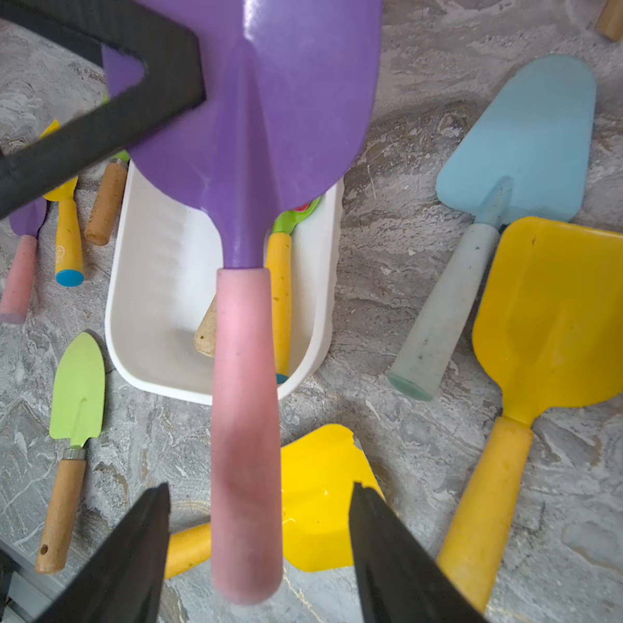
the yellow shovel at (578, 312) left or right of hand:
right
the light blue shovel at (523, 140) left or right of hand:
right
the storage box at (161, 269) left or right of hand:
left
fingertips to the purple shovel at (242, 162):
90 millimetres
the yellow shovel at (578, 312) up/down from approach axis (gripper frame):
4 millimetres up
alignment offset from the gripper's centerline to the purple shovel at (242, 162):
7 millimetres left, then 78 millimetres up
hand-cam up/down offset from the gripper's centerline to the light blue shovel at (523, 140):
78 millimetres up
